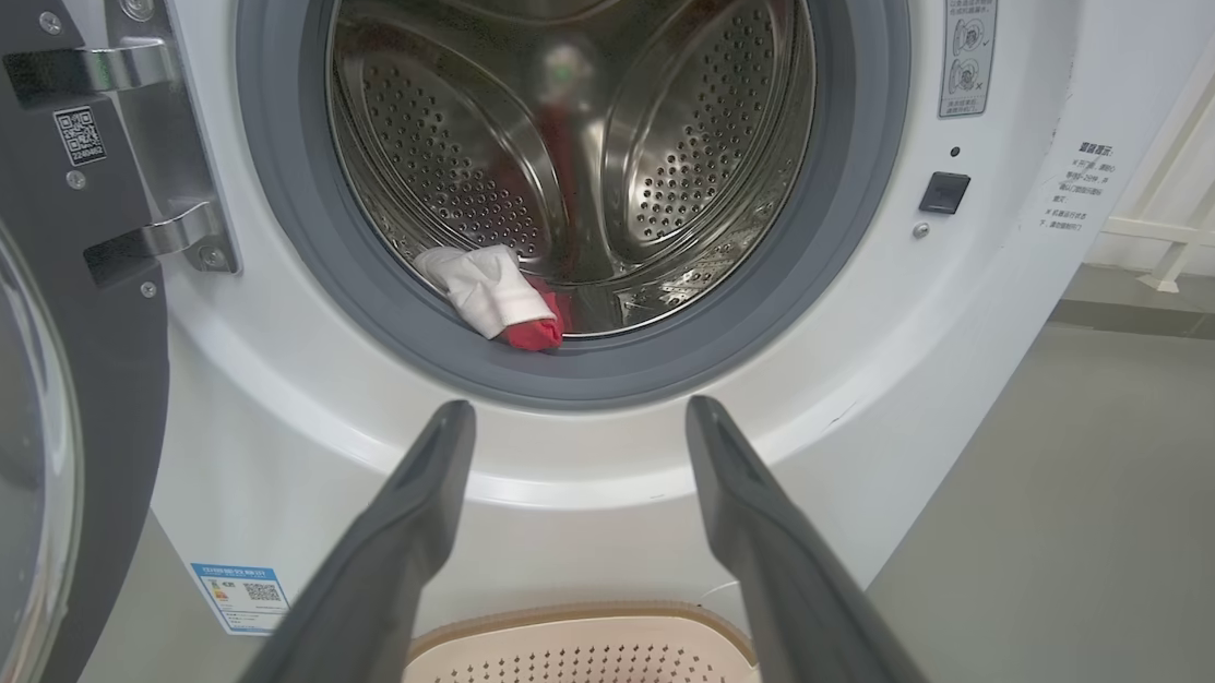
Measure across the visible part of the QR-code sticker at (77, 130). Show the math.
True size ≈ 2.1 cm
Opposite edges: (70, 109), (90, 163)
Apparent size = √((90 - 70)² + (163 - 109)²) = 58 px
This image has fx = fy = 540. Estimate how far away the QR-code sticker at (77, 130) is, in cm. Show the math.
Distance = focal length × true size / apparent size = 540 × 2.1 / 58 = 19.6 cm
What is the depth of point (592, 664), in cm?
43.4
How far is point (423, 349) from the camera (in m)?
0.336
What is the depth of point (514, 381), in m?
0.354
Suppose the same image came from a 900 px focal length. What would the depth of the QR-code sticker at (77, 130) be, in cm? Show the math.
Distance = focal length × true size / apparent size = 900 × 2.1 / 58 = 32.6 cm
